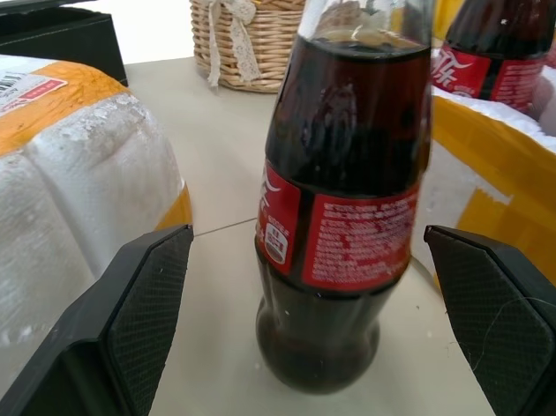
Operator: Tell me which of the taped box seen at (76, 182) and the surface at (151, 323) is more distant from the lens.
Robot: The taped box seen at (76, 182) is more distant.
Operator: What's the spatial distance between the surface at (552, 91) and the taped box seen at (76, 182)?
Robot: My estimate is 21.8 cm.
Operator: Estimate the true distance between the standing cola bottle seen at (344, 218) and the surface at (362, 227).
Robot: 0.6 cm
